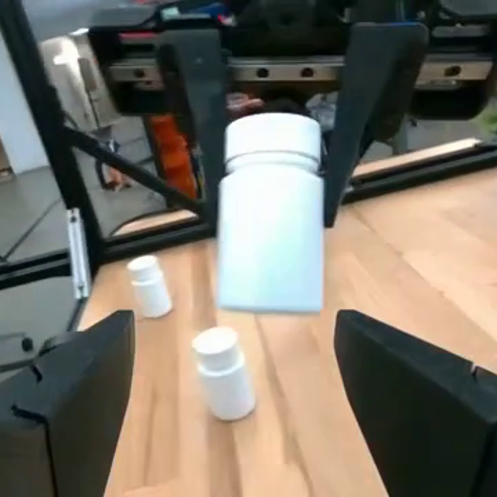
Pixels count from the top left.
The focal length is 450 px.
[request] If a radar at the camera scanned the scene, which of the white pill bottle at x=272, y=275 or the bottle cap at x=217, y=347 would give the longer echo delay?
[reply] the bottle cap
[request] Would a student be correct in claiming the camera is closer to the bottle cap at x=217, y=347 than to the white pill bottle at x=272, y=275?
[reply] no
